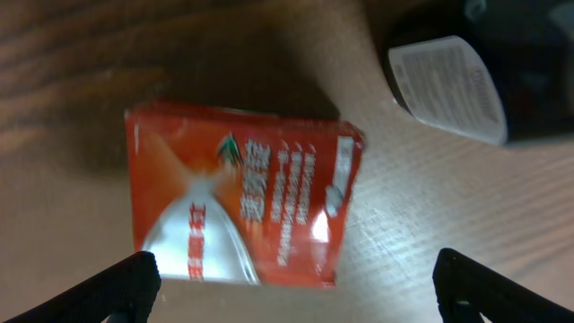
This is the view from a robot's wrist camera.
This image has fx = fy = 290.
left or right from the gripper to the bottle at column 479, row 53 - right
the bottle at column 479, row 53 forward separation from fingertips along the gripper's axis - 0.4 inches
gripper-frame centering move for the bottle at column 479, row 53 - right by 2.0 inches / up by 2.5 inches
